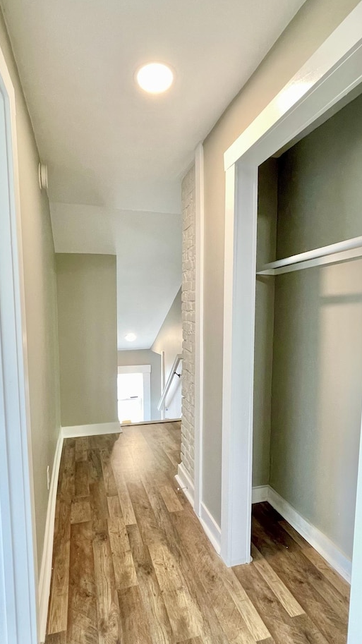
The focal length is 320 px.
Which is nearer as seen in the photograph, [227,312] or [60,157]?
[227,312]

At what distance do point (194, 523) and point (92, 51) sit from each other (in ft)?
7.95

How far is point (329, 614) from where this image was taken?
1357mm

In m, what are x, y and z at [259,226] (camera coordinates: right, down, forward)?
(0.49, -0.60, 2.13)

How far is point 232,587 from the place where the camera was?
148 centimetres

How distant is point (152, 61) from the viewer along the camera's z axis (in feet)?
4.28

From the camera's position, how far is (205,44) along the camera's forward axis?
124cm

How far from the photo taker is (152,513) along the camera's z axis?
6.73ft

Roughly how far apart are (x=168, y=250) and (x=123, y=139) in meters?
1.97

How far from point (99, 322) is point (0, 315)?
247 cm

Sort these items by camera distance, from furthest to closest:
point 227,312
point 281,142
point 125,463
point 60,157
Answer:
point 125,463 → point 60,157 → point 227,312 → point 281,142

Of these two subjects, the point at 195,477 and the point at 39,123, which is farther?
the point at 195,477

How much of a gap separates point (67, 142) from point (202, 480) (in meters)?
2.17

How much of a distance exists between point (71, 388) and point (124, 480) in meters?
1.32

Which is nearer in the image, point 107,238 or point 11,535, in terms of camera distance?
point 11,535

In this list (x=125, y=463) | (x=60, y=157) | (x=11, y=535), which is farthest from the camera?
(x=125, y=463)

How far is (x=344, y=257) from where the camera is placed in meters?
1.59

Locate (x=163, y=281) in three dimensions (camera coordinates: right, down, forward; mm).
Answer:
(-255, -539, 4494)

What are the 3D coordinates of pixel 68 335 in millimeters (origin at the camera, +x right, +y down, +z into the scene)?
(-1222, 155, 3390)

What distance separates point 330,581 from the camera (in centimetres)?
154

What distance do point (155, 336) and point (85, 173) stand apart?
4216mm

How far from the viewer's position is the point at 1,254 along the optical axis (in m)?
1.06

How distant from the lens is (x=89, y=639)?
3.94 feet
